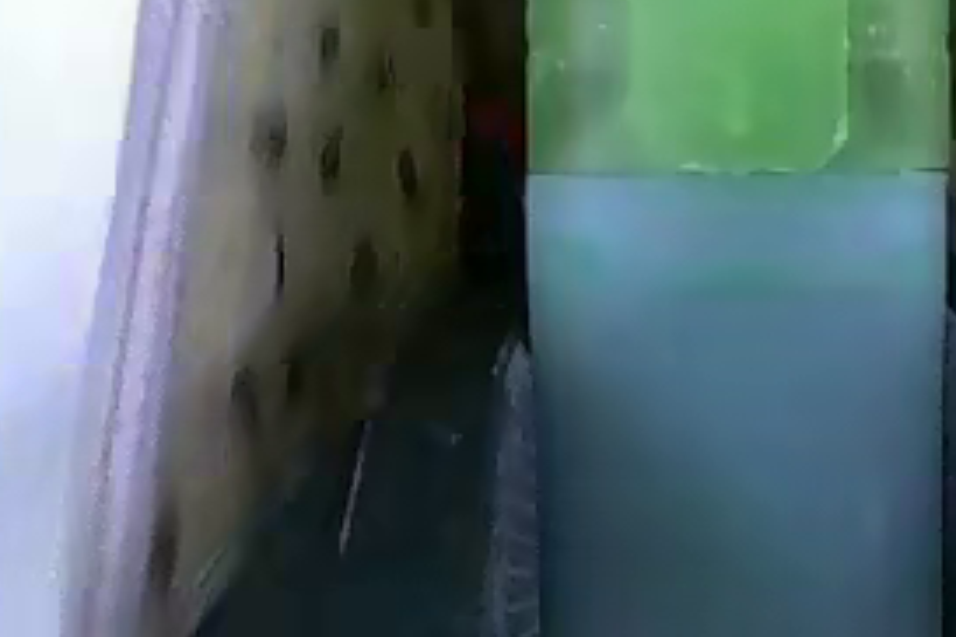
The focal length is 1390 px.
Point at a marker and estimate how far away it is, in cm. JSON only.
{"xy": [733, 22], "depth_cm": 8.0}
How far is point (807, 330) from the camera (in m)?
0.08
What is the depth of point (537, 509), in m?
0.08
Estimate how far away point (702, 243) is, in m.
0.08
